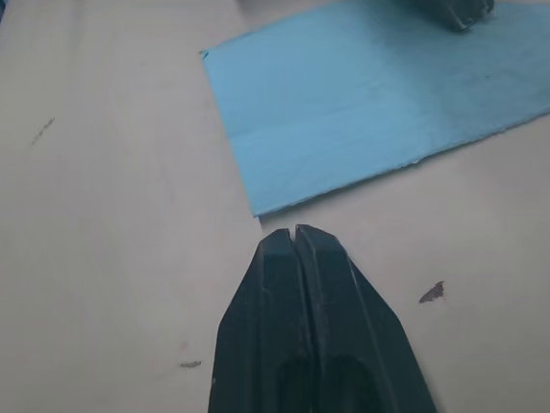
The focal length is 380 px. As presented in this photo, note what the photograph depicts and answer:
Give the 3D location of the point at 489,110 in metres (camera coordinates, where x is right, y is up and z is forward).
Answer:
(0.062, 0.028, 0.110)

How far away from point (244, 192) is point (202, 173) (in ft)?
0.05

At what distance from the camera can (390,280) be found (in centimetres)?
9.3

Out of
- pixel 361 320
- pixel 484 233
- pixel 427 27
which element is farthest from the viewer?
pixel 427 27

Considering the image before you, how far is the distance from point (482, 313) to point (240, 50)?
0.12 metres

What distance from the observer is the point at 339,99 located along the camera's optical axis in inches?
4.77

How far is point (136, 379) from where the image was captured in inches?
3.66

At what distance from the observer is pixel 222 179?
0.12m

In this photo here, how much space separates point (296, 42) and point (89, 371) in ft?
0.41

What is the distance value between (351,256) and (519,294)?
0.04 metres

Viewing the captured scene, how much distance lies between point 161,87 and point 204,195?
0.05 meters

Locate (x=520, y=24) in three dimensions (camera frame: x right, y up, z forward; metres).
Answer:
(0.080, 0.059, 0.122)

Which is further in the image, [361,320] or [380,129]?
[380,129]

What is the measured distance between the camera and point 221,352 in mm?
64

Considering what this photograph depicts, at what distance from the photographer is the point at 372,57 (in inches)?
5.01

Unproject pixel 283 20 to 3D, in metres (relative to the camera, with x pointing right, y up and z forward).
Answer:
(0.003, 0.073, 0.145)

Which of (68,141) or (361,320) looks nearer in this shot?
(361,320)

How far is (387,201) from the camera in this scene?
0.10 meters

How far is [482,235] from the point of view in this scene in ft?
0.31

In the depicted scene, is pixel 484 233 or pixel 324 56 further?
pixel 324 56

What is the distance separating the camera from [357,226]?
101mm

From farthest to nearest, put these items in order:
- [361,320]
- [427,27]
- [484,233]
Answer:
[427,27]
[484,233]
[361,320]
